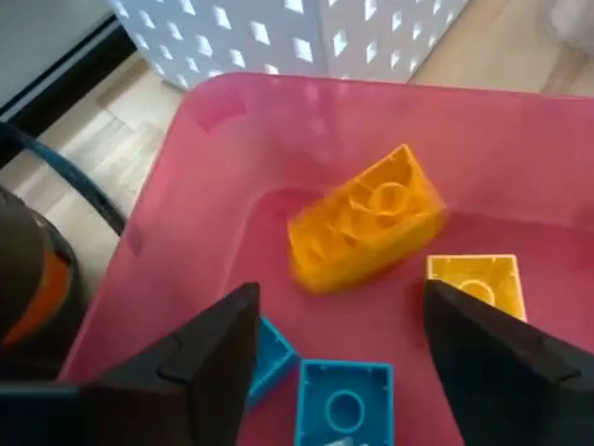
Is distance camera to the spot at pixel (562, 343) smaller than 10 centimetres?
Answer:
Yes.
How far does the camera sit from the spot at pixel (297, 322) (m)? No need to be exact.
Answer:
0.17 metres.
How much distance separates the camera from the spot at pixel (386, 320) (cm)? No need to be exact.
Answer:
17 centimetres.
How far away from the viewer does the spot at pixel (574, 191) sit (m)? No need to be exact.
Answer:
0.16 metres.
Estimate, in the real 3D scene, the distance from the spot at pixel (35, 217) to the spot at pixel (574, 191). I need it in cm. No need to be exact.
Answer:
22 centimetres.
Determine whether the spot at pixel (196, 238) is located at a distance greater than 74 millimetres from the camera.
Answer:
Yes.
